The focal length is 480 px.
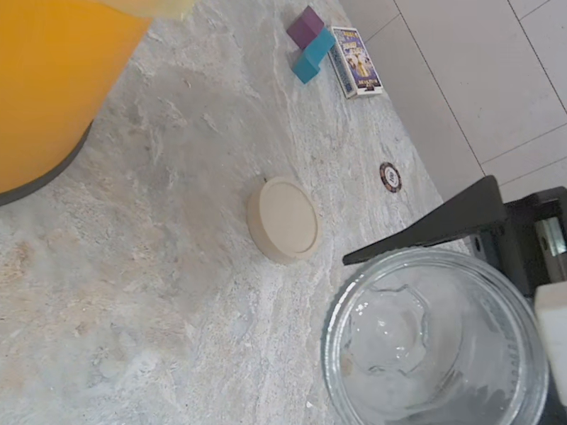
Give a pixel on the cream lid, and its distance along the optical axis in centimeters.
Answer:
[282, 229], 45.2 centimeters

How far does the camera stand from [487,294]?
0.564 feet

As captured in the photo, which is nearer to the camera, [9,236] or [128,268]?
[9,236]

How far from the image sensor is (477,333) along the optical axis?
0.176 m

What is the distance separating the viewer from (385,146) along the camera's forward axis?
25.44 inches

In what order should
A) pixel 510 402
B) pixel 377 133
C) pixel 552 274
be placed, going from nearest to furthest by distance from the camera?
pixel 510 402, pixel 552 274, pixel 377 133

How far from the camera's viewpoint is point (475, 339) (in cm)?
17.7

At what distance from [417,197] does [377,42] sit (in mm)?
240

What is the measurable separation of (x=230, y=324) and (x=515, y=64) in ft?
1.647

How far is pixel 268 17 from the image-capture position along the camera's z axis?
57.1 centimetres

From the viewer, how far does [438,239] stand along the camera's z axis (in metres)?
0.224

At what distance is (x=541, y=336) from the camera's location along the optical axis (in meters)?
0.158

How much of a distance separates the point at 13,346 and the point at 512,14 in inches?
25.59

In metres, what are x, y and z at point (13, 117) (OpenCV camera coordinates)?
(-0.136, -0.044, 0.230)

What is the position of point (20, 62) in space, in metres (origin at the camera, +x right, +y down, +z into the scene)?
(-0.111, -0.059, 0.193)

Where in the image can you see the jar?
[432,360]

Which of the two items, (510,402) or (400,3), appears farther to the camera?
(400,3)

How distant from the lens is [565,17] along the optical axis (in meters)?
0.595

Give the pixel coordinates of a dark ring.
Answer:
[391, 176]

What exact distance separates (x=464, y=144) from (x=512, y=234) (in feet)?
1.711
